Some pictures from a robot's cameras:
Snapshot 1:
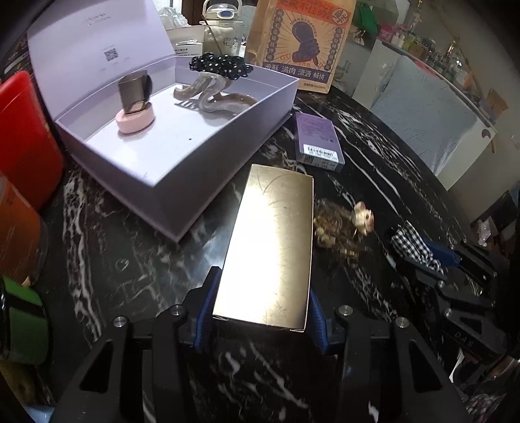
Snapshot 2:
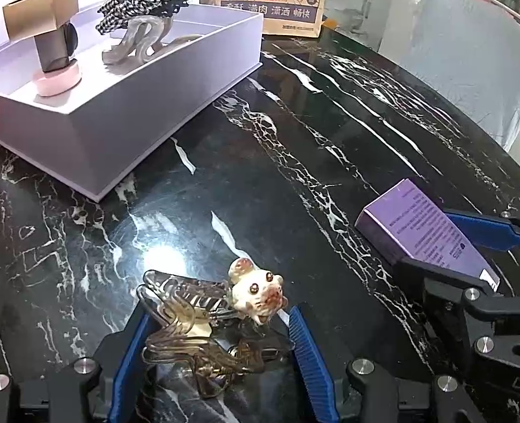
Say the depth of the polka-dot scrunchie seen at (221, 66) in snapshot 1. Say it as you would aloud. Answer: Sixteen centimetres
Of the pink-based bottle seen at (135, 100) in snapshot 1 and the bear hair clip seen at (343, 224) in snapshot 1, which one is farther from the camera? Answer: The pink-based bottle
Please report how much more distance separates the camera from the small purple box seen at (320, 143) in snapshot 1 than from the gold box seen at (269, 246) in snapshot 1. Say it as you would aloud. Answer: Ten centimetres
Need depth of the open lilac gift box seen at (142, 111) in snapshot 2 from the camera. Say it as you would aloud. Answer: Sixteen centimetres
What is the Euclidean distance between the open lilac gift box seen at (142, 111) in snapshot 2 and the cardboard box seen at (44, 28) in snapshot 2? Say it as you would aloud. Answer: Thirteen centimetres
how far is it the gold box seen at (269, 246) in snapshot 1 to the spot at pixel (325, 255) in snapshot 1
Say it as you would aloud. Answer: Seven centimetres
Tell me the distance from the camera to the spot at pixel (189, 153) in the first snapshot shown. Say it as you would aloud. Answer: Ten centimetres
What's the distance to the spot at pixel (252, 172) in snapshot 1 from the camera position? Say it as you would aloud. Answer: Thirteen centimetres
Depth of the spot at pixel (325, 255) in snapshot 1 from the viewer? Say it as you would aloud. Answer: Fifteen centimetres
